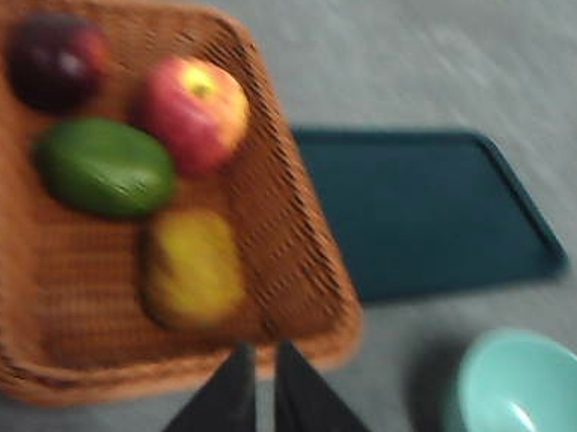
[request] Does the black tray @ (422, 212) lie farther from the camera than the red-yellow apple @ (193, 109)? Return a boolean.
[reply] true
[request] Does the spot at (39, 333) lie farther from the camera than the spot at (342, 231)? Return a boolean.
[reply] false
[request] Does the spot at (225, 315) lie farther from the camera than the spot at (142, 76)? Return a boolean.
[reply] false
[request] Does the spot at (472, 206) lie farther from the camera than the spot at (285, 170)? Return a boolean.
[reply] true
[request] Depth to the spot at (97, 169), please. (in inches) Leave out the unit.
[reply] 15.1
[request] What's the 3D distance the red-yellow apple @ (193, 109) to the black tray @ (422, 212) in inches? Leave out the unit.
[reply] 8.6
